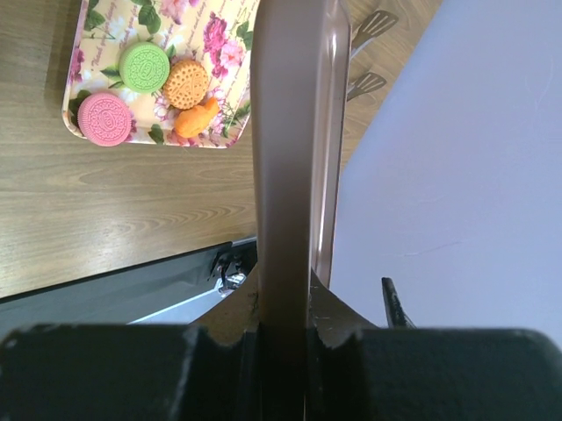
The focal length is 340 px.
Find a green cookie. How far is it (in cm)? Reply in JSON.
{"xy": [143, 63], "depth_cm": 29.2}
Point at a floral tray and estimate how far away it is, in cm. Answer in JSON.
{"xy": [205, 31], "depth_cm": 32.5}
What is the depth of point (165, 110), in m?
0.349
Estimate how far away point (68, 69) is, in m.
0.263
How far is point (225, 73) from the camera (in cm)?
37.6
